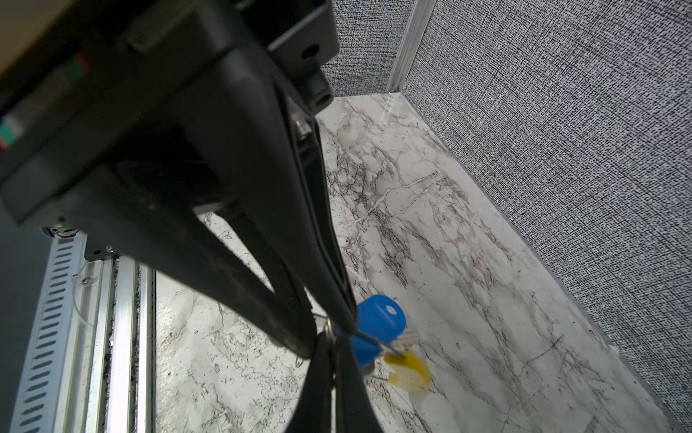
Question: On a centred gripper, which side is a bumper pad against the metal rail at (127, 337) least needed, right or left?
Answer: Right

Question: Suppose an object were set at the exact midpoint of the metal rail at (127, 337) and the blue key at (382, 318). Would it show up right of the metal rail at (127, 337) in the image?
Answer: Yes

Question: Would it be incorrect to say the metal rail at (127, 337) sits farther from the lens than the blue key at (382, 318)?
Answer: No

